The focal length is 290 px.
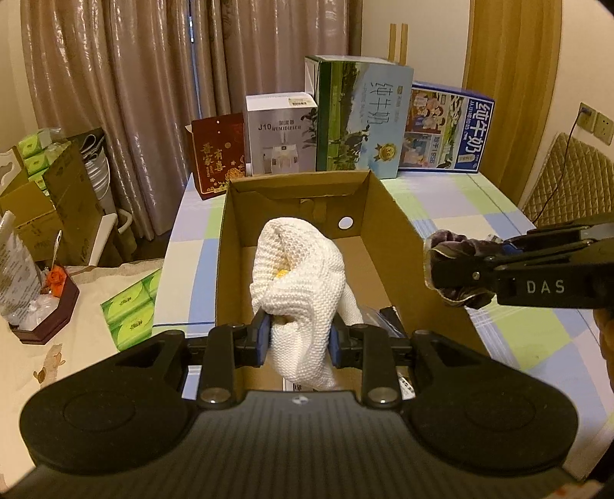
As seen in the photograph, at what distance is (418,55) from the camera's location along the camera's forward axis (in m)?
0.777

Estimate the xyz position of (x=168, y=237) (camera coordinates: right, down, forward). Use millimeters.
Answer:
(-818, -37, 1653)

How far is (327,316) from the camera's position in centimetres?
12.5

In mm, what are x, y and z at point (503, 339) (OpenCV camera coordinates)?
(299, 142, 325)

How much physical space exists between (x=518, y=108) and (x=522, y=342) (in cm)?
82.4

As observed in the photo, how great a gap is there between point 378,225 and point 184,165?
4.568 ft

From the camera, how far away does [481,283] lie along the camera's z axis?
14.6cm

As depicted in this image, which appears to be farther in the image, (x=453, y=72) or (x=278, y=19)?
(x=278, y=19)

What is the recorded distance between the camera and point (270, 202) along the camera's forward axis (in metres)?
0.421

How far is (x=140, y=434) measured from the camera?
0.137 feet

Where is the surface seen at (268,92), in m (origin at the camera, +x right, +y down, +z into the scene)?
(-0.157, -0.758, 1.303)

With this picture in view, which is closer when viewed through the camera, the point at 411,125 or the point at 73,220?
the point at 411,125

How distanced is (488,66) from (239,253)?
0.848m

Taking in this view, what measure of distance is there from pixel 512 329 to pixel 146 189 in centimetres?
170.3

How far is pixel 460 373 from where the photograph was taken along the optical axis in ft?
0.202

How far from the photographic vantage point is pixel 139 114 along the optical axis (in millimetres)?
1200

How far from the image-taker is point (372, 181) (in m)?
0.407

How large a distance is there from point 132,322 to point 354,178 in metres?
0.551

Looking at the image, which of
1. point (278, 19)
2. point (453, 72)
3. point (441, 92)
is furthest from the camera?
point (278, 19)

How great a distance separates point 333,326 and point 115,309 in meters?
0.653

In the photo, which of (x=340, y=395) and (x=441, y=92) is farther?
(x=441, y=92)

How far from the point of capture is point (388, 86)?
0.493 metres

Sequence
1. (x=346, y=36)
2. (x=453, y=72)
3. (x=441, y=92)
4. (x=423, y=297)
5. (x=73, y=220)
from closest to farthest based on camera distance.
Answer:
(x=423, y=297)
(x=441, y=92)
(x=453, y=72)
(x=73, y=220)
(x=346, y=36)
